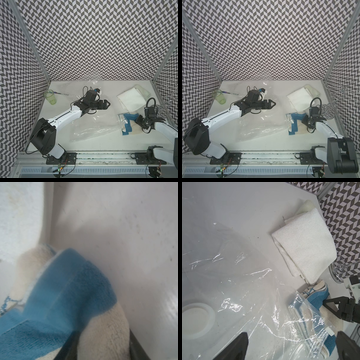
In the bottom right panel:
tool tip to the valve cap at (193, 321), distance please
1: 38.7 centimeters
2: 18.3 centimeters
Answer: 2
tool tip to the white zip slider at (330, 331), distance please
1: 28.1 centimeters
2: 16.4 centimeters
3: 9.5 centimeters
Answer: 1
